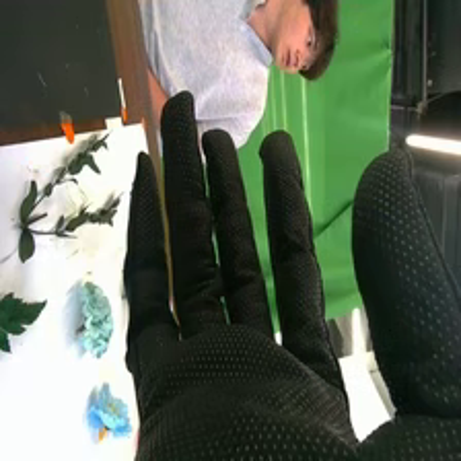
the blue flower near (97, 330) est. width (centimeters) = 2.7
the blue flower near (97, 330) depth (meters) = 0.234
